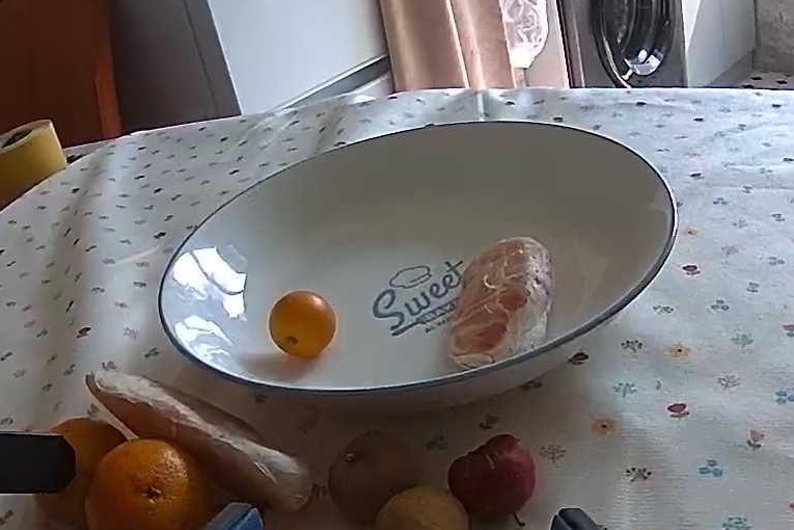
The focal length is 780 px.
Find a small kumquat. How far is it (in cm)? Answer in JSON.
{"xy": [302, 321], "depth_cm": 29.1}
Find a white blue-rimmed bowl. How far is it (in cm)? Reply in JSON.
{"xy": [631, 173], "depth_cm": 31.1}
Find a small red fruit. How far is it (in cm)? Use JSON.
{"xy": [493, 475], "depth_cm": 21.5}
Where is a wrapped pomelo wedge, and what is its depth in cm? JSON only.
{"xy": [500, 300], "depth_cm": 26.9}
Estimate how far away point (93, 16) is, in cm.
105.5
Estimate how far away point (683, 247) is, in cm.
32.2
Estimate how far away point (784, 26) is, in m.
2.393
